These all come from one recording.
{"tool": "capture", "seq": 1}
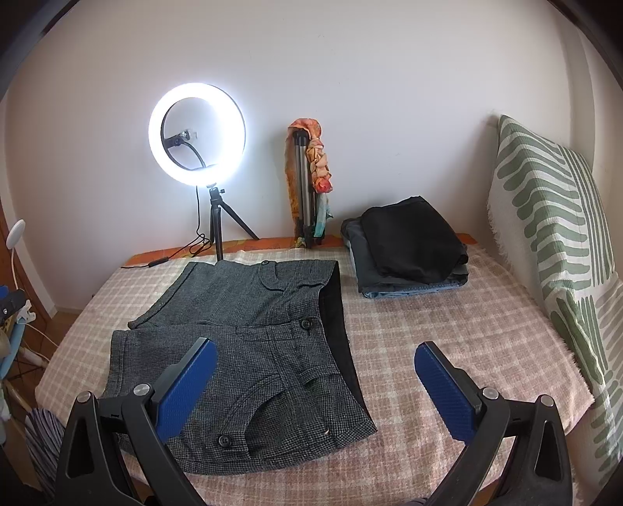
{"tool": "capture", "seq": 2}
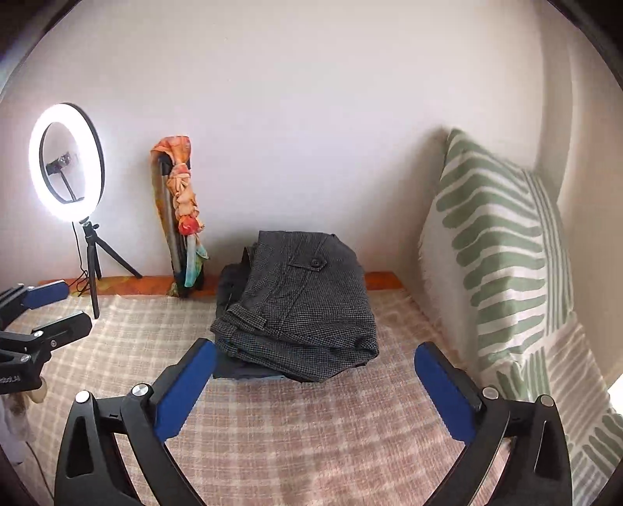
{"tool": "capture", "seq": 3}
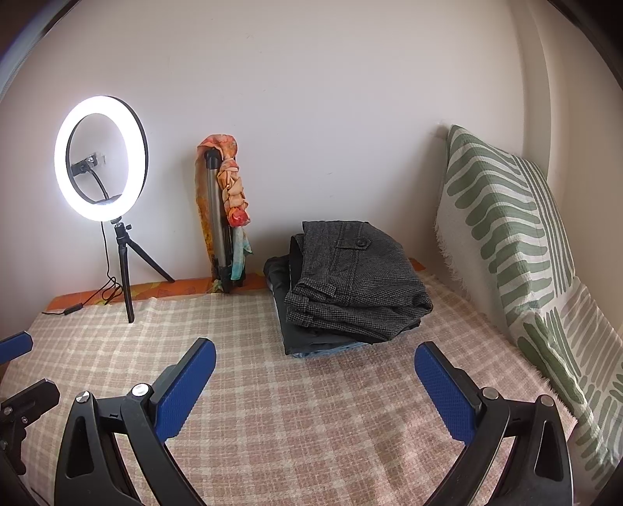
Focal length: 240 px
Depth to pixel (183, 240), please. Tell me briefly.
The distance from the camera to pixel (183, 240) is 0.506 meters.
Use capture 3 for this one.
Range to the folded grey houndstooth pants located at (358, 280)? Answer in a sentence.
The z-distance from the camera to the folded grey houndstooth pants located at (358, 280) is 0.357 meters.
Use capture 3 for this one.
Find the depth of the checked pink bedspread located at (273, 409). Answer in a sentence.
The checked pink bedspread located at (273, 409) has a depth from the camera of 0.277 meters.
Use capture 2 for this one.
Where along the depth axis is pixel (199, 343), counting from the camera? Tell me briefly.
The distance between the lens and pixel (199, 343) is 0.101 meters.
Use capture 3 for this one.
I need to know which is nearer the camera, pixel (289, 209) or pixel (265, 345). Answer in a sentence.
Of pixel (289, 209) and pixel (265, 345), the camera is closer to pixel (265, 345).
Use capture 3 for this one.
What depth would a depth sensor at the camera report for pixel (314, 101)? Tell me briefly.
Measured from the camera, pixel (314, 101) is 0.428 meters away.
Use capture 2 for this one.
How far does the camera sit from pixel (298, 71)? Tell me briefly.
The distance from the camera to pixel (298, 71) is 0.338 meters.
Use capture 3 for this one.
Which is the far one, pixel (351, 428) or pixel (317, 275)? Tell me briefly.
For pixel (351, 428) versus pixel (317, 275), the deeper object is pixel (317, 275).
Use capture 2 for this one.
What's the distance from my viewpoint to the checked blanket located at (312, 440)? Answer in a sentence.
The distance between the lens and the checked blanket located at (312, 440) is 0.267 meters.
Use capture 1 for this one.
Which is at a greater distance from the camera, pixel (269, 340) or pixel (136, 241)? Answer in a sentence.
From the camera's viewpoint, the farther of pixel (269, 340) and pixel (136, 241) is pixel (136, 241).
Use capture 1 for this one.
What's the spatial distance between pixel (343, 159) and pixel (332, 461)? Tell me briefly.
Pixel (343, 159) and pixel (332, 461) sit about 0.628 meters from each other.
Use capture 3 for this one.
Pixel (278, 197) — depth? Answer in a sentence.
Relative to the camera, pixel (278, 197) sits at a depth of 0.519 meters.
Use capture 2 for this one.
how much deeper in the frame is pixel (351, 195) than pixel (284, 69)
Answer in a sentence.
Pixel (351, 195) sits deeper in the scene than pixel (284, 69), by 0.181 meters.
